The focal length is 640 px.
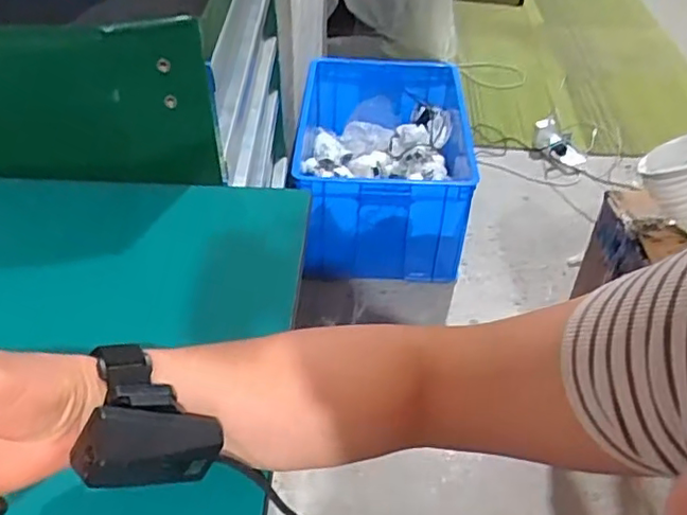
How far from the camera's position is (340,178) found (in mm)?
1438

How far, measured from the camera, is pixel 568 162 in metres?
1.861

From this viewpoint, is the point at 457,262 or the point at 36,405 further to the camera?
the point at 457,262

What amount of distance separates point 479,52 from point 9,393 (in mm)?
2241

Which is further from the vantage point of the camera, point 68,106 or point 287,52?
point 287,52

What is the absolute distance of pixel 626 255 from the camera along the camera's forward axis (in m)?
1.004

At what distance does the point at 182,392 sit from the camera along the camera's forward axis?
1.169ft

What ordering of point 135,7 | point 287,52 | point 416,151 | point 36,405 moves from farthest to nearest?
point 416,151 → point 287,52 → point 135,7 → point 36,405

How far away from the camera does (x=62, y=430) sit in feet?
1.051

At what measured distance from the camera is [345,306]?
151.7 cm

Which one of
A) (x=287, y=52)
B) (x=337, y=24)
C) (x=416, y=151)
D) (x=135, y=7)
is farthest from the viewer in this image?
(x=337, y=24)

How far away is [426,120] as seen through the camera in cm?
174.4

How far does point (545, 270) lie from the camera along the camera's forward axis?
1582 millimetres

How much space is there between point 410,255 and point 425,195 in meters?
0.206

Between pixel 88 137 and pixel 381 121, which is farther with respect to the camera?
pixel 381 121

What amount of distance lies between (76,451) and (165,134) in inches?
14.80

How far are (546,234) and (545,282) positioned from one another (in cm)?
17.4

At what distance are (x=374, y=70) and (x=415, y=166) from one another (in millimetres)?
346

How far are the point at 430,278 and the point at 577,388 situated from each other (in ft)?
4.179

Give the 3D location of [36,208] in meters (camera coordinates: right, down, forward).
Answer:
(-0.272, -0.044, 0.568)

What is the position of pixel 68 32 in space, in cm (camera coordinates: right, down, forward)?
(-22.8, -18.6, 53.1)

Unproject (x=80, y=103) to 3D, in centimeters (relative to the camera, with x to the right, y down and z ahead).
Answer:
(-24.0, -14.0, 58.3)

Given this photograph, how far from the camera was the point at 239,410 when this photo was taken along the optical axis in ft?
1.192
